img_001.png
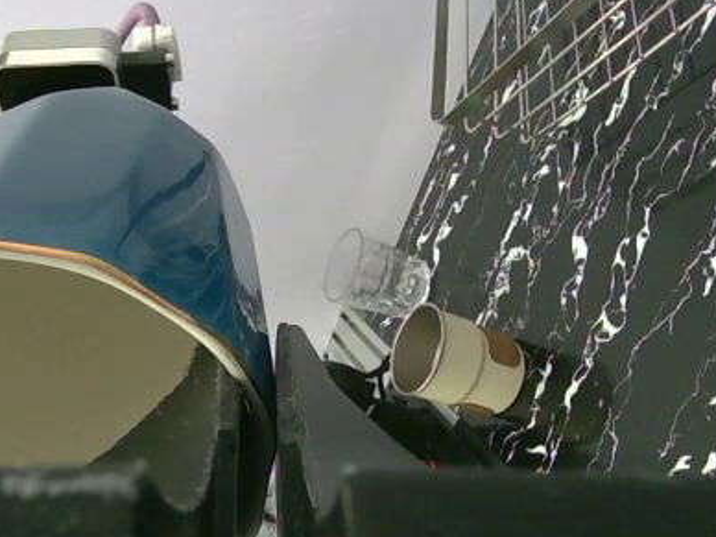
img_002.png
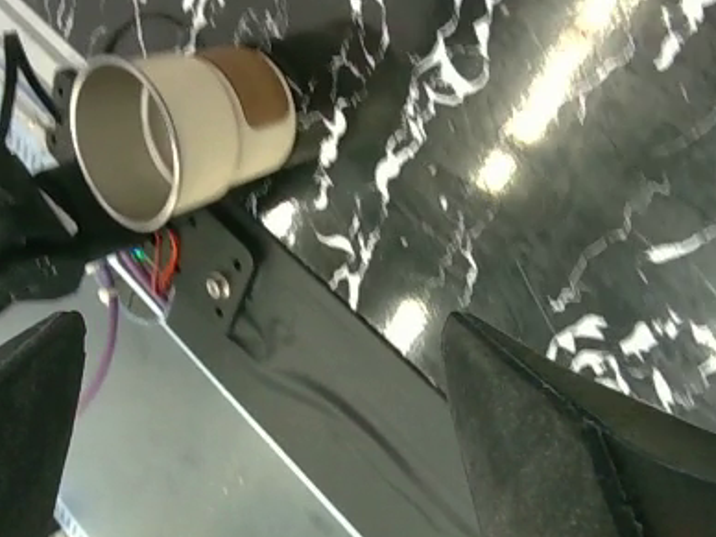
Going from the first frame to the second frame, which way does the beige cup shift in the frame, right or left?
Left.
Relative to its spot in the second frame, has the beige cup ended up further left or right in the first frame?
Right.
